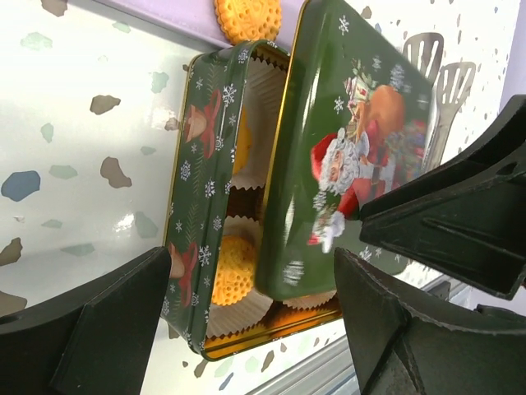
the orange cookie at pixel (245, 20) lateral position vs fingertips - 5mm to the left.
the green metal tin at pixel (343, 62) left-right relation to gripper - Right.
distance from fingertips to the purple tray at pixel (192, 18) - 136mm.
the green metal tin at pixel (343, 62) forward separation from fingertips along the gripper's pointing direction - 94mm.
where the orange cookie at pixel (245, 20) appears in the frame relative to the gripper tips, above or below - Above.
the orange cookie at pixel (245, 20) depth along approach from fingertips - 128mm.
